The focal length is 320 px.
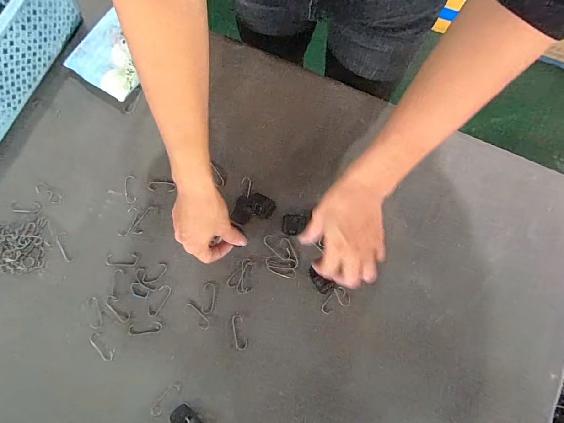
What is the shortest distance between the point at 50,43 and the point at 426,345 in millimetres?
688

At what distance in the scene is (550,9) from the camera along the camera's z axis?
0.745 ft

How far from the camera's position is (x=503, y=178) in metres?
0.481

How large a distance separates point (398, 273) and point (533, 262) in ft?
0.612

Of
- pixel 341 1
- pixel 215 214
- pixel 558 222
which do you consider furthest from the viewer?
pixel 558 222

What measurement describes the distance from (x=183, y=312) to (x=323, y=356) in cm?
19.1

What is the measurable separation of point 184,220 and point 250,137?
0.597 ft

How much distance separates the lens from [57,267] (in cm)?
43.1

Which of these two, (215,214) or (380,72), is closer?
(215,214)

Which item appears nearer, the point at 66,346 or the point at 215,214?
the point at 215,214

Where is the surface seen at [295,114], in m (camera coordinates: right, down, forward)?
(0.020, -0.148, 0.494)

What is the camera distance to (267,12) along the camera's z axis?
47.4cm

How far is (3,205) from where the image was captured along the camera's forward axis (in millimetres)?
445

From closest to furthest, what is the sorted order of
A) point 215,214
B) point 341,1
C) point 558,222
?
point 215,214, point 341,1, point 558,222

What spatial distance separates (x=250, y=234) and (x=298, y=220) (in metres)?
0.070

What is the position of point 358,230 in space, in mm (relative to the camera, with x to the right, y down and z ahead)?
(79, 19, 339)

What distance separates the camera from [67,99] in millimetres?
489

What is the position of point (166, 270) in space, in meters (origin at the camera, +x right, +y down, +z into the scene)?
(-0.159, 0.081, 0.434)

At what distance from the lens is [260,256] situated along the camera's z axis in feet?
1.456

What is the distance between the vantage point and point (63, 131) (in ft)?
1.558

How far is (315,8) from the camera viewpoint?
42.1 cm

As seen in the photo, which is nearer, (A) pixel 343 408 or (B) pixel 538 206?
(A) pixel 343 408

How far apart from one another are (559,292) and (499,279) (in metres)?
0.077
